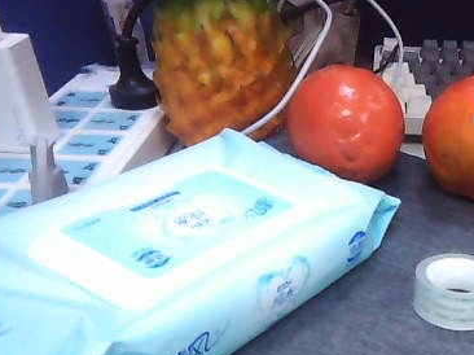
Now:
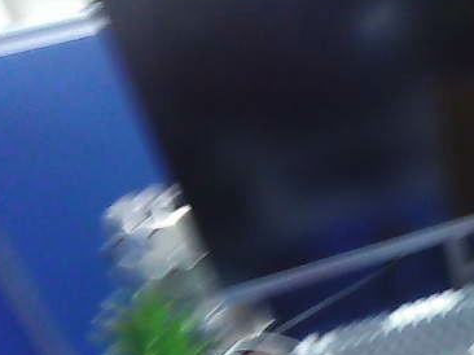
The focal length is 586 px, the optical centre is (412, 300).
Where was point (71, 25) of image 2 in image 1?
out of view
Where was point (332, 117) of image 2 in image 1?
out of view
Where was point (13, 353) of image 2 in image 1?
out of view
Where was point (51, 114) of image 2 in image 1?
out of view
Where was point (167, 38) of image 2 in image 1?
out of view
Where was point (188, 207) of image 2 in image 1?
out of view
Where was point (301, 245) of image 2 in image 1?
out of view
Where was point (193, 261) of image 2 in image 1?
out of view
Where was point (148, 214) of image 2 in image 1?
out of view
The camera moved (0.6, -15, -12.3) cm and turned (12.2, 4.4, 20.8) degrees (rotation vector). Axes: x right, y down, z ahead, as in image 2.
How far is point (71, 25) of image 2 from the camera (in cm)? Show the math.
Match in image 1: out of view, so can't triangulate
Depth ≈ 53.8 cm
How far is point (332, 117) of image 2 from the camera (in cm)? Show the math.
Match in image 1: out of view, so can't triangulate
Depth ≈ 53.8 cm
